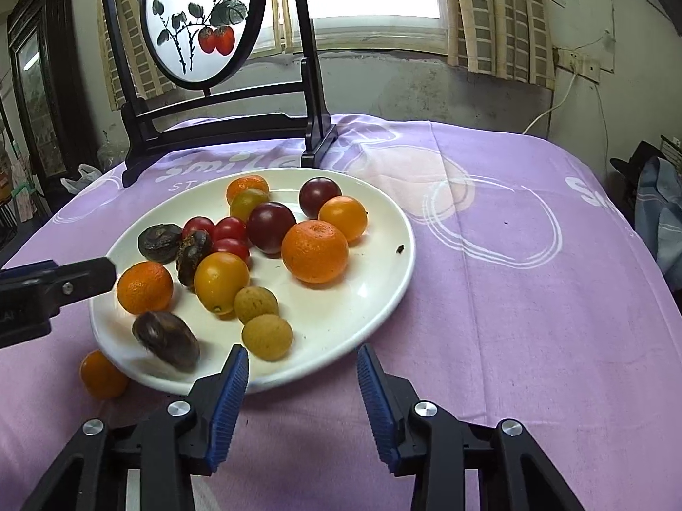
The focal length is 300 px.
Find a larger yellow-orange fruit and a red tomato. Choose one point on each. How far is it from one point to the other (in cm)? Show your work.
Larger yellow-orange fruit: at (314, 251), depth ≈ 19.2 cm
Red tomato: at (227, 244), depth ≈ 21.7 cm
Gap across the image ≈ 6.4 cm
Depth gap = 21.7 - 19.2 = 2.5 cm
Straight-line distance = √(gap across the image² + depth gap²) = √(6.4² + 2.5²) = 6.9 cm
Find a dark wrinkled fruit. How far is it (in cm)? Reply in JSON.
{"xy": [162, 332], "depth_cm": 15.8}
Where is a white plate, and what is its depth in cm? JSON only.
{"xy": [330, 319], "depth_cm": 18.8}
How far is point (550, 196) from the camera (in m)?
0.251
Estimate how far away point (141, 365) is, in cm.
15.3
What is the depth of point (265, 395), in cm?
16.3
